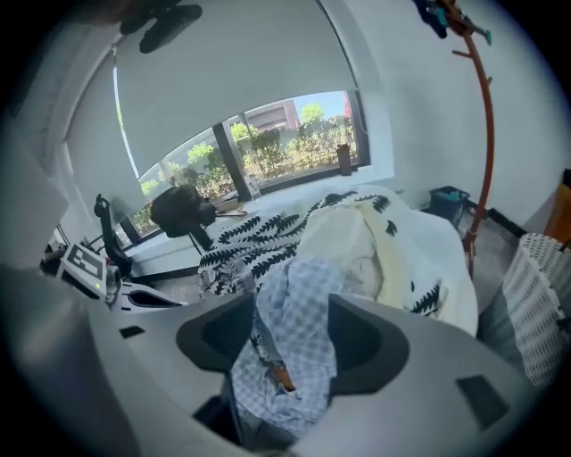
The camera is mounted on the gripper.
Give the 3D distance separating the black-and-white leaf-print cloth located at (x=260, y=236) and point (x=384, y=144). 0.828 metres.
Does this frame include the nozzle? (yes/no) No.
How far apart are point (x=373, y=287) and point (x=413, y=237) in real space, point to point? 0.223 metres.
